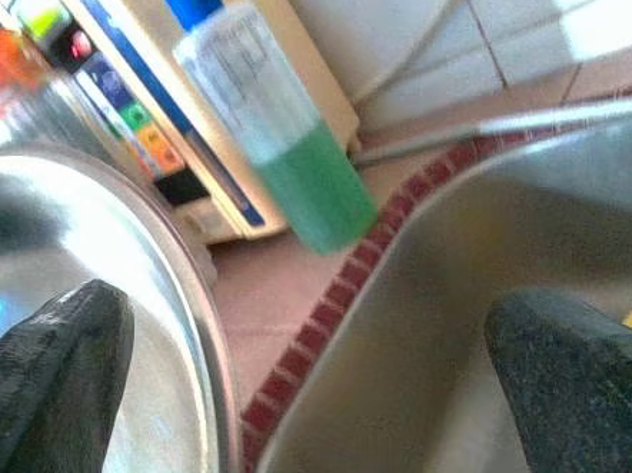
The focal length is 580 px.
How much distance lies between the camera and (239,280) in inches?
17.49

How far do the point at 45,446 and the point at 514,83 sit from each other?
0.451m

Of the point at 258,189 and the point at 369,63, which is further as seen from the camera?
the point at 369,63

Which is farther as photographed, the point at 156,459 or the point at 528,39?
the point at 528,39

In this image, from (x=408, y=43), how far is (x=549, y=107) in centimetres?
13.2

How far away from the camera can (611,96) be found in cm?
36.0

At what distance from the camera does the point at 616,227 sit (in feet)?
1.272

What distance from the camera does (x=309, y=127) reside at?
366 millimetres

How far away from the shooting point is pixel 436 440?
37.5cm

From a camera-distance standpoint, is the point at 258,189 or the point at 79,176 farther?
the point at 258,189

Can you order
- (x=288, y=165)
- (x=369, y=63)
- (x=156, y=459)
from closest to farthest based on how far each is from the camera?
(x=156, y=459), (x=288, y=165), (x=369, y=63)

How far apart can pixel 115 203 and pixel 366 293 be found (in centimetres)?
24.4

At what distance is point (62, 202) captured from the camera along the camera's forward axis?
5.94 inches

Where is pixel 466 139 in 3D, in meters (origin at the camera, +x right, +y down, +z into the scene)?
(0.104, -0.067, 0.419)

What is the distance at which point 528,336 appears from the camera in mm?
88

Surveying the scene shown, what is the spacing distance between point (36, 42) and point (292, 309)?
275 millimetres

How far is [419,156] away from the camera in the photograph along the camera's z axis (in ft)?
1.446

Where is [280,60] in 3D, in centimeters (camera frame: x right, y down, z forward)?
(-2.2, -10.6, 35.4)

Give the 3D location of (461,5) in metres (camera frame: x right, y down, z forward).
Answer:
(0.103, -0.166, 0.438)

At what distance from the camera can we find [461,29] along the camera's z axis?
1.471 ft

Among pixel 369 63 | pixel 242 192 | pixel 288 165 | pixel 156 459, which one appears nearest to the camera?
pixel 156 459

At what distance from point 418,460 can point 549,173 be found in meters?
0.201

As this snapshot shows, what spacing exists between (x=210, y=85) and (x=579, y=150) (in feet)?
0.747
